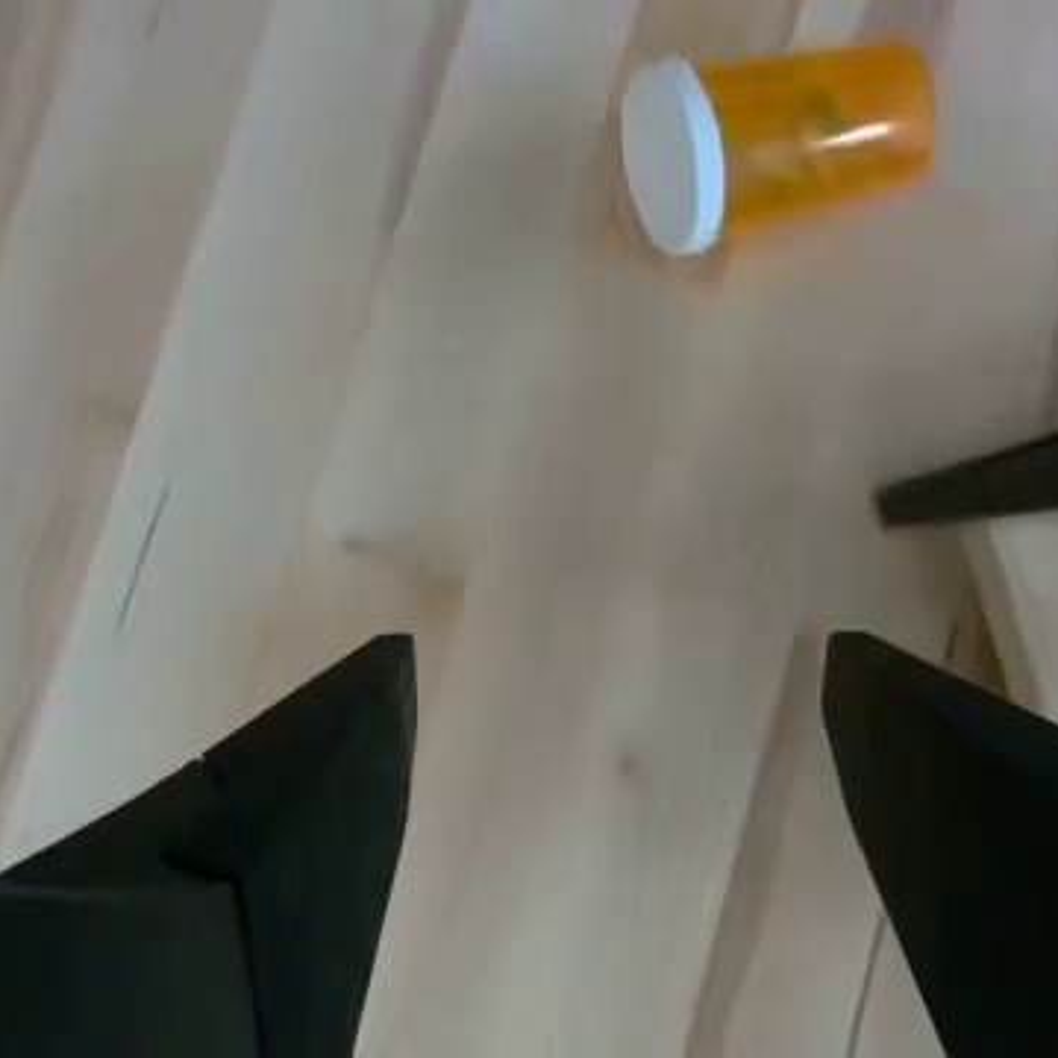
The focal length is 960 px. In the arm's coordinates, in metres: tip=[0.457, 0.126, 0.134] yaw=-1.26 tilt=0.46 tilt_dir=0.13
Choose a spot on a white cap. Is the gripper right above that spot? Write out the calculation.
White cap: at (671, 166)
Spot straight below the gripper: (544, 646)
Gap right in the picture ≈ 0.027 m
Gap up in the picture ≈ 0.112 m
Picture right, in the arm's axes = (cos(yaw), sin(yaw)) = (cos(-1.26), sin(-1.26)) = (0.306, -0.952)
Picture up, in the arm's axes = (-sin(yaw), cos(yaw)) = (0.952, 0.306)
Move = gap right × picture right + gap up × picture up = 0.027 × (0.306, -0.952) + 0.112 × (0.952, 0.306) = (0.115, 0.009) m
Goal = tip + move = (0.457, 0.126) + (0.115, 0.009) = (0.572, 0.135) m
Length of the move = √(0.115² + 0.009²) = 0.115 m
Lined up (within 0.02 m)? 0.115 ≥ 0.02, so no
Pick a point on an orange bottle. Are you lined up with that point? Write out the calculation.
Orange bottle: at (777, 136)
Spot straight below the gripper: (544, 646)
Gap right in the picture ≈ 0.049 m
Gap up in the picture ≈ 0.118 m
Picture right, in the arm's axes = (cos(yaw), sin(yaw)) = (cos(-1.26), sin(-1.26)) = (0.306, -0.952)
Picture up, in the arm's axes = (-sin(yaw), cos(yaw)) = (0.952, 0.306)
Move = gap right × picture right + gap up × picture up = 0.049 × (0.306, -0.952) + 0.118 × (0.952, 0.306) = (0.127, -0.011) m
Goal = tip + move = (0.457, 0.126) + (0.127, -0.011) = (0.584, 0.115) m
Length of the move = √(0.127² + (-0.011)²) = 0.127 m
Lined up (within 0.02 m)? 0.127 ≥ 0.02, so no
